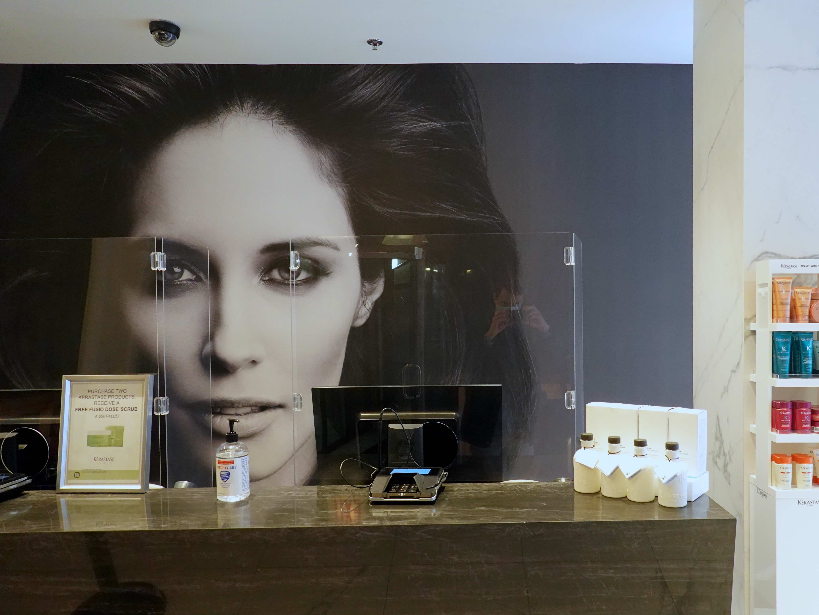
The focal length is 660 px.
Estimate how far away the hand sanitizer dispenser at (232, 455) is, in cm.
170.0
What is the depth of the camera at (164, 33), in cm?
289.0
